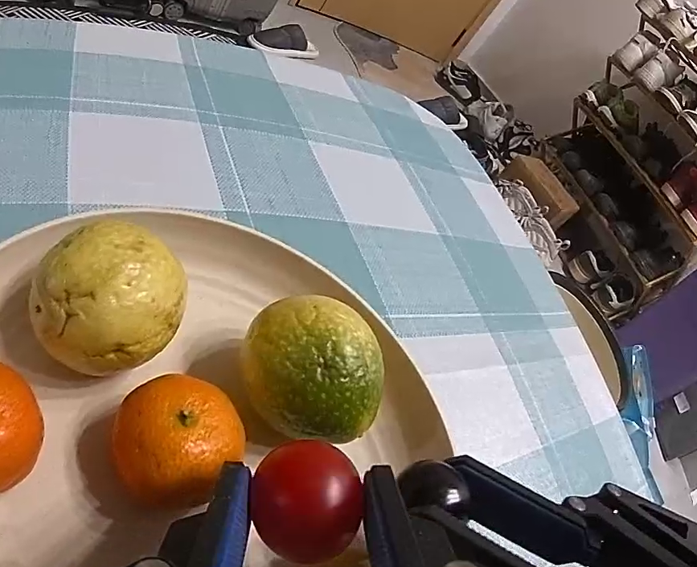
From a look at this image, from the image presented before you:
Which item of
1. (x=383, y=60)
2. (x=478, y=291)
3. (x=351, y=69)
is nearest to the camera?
(x=478, y=291)

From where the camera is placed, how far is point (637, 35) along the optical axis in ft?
4.27

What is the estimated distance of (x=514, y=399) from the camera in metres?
0.27

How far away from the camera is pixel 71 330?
0.12 meters

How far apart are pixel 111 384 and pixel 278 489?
0.08 metres

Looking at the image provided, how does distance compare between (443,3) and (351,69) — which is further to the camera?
(443,3)

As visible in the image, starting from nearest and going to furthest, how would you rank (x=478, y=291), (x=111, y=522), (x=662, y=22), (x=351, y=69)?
(x=111, y=522)
(x=478, y=291)
(x=662, y=22)
(x=351, y=69)

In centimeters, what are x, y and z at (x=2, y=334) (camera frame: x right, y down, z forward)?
(-11.3, 1.3, 13.4)

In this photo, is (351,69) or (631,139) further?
(351,69)

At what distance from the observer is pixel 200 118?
274mm

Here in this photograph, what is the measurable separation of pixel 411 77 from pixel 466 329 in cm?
188.3

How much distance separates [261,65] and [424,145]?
0.492 ft

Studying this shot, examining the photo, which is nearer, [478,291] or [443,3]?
[478,291]

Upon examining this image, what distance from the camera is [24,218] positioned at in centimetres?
17.4

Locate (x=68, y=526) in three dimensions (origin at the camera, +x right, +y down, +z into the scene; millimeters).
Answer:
(-82, 70, 116)

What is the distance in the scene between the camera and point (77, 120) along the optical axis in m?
0.22

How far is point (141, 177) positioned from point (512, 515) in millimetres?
214

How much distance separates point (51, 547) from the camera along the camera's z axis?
0.11 meters

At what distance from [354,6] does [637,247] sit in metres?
1.52

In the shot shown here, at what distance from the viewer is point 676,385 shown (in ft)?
4.14

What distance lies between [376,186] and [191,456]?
0.781 ft

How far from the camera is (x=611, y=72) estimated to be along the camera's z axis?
1.50 metres

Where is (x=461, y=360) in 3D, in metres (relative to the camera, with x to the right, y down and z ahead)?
(0.061, 0.041, 0.262)
